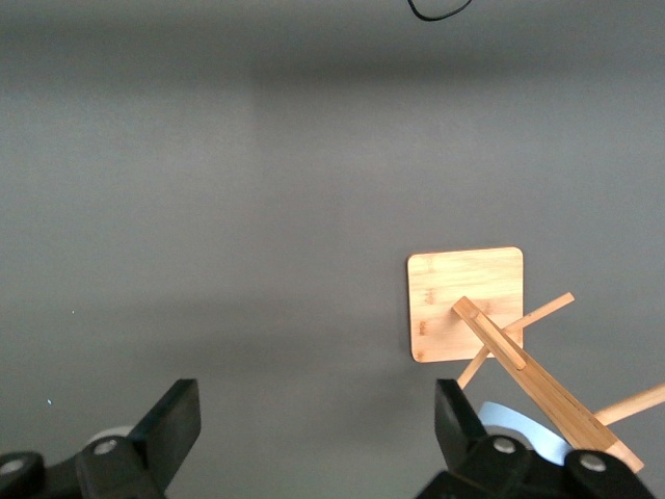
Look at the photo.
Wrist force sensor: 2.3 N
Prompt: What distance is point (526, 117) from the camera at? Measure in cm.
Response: Approximately 54.1 centimetres.

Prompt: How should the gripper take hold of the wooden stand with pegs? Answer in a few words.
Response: Grip the central post firmly.

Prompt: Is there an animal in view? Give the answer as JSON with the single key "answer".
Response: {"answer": "no"}

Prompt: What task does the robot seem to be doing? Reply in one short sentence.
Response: The robot seems to be working near a wooden peg stand, but the exact task isn't clear.

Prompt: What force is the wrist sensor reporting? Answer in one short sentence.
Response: The wrist sensor is reporting a force of 2.3 N.

